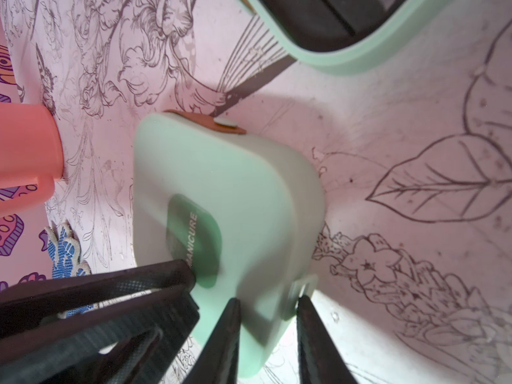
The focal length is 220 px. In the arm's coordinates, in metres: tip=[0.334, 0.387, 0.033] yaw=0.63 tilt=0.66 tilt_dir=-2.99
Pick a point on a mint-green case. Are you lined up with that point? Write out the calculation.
Mint-green case: at (229, 203)
Going straight down, the gripper lands at: (270, 309)
Offset right in the picture ≈ -0.015 m
Offset up in the picture ≈ 0.043 m
Picture right, in the arm's axes = (cos(yaw), sin(yaw)) = (cos(0.63), sin(0.63)) = (0.808, 0.589)
Picture up, in the arm's axes = (-sin(yaw), cos(yaw)) = (-0.589, 0.808)
Move = offset right × picture right + offset up × picture up = -0.015 × (0.808, 0.589) + 0.043 × (-0.589, 0.808) = (-0.037, 0.026) m
New position = tip + move = (0.334, 0.387) + (-0.037, 0.026) = (0.297, 0.413) m
Length of the move = √((-0.037)² + 0.026²) = 0.045 m
Lined up (within 0.02 m)? 0.045 ≥ 0.02, so no
